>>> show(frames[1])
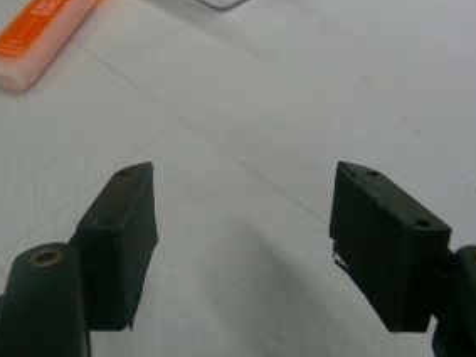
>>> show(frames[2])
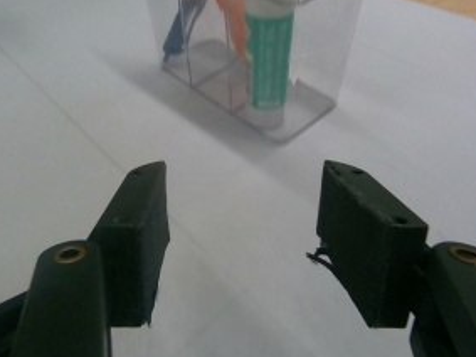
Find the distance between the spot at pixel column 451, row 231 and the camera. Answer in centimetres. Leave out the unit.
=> 18.3
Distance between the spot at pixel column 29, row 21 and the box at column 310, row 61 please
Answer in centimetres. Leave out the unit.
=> 29.9
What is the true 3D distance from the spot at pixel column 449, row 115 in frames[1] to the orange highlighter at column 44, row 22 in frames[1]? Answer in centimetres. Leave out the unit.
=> 20.4
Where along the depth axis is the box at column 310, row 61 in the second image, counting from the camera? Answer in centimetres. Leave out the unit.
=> 18.8
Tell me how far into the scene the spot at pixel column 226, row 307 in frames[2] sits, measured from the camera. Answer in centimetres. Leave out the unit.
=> 15.9
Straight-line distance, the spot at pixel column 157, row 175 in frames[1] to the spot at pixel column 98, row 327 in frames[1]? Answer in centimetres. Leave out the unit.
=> 8.1
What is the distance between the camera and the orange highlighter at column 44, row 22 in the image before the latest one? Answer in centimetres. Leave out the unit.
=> 17.4
